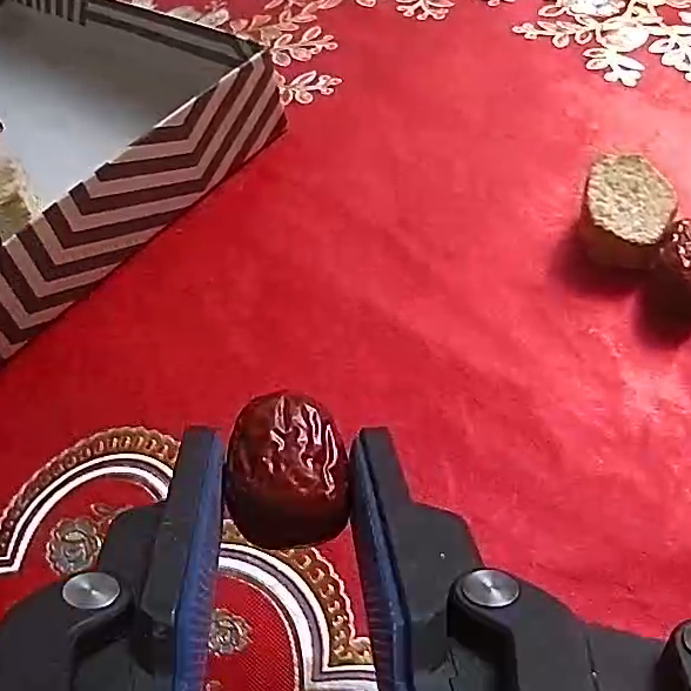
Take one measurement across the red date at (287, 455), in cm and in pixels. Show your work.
Real size ~ 2.6 cm
Endpoints: (287, 393), (287, 547)
Size in the image = 547 - 393 = 154 px
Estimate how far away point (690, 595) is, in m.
0.131
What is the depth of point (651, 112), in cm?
23.3
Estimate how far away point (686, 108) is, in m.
0.230
